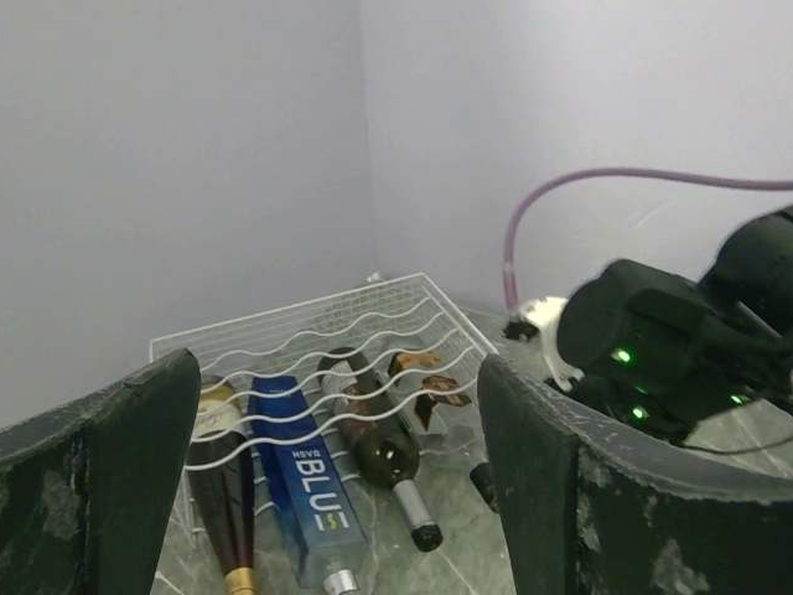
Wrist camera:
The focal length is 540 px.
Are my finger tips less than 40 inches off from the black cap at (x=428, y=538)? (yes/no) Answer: yes
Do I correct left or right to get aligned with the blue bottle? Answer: left
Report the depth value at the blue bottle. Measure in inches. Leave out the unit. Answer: 19.1
